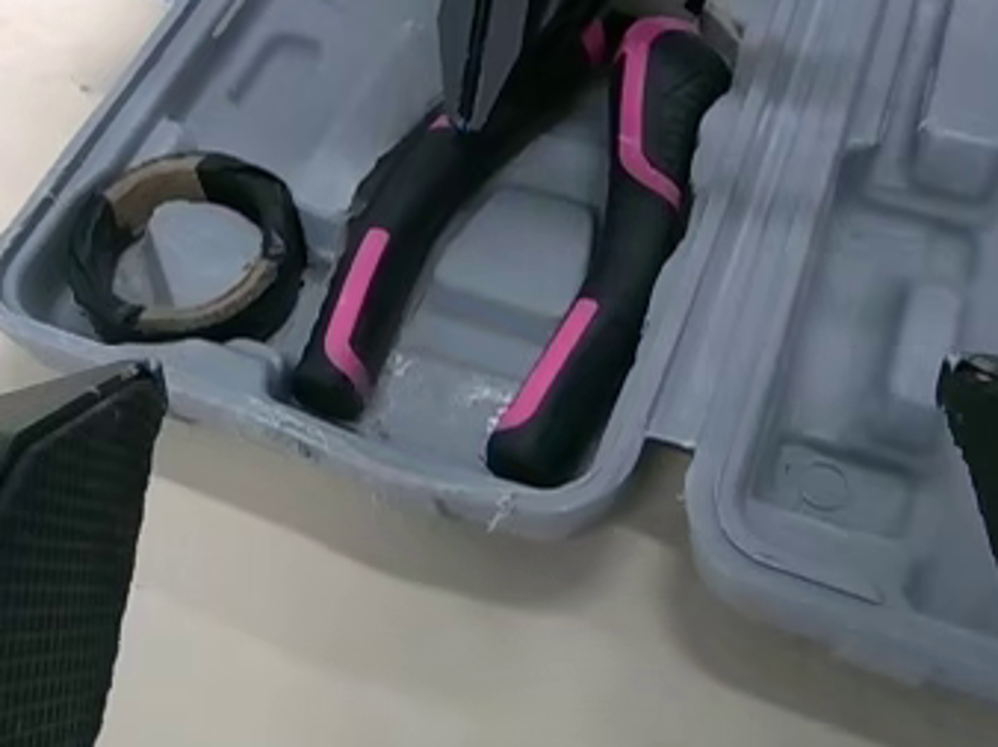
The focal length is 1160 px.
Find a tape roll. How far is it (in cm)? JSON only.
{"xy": [110, 222], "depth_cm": 21.7}
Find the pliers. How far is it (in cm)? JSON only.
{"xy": [668, 78], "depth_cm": 21.9}
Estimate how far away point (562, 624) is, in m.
0.172
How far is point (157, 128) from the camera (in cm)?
23.2
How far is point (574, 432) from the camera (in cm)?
18.1
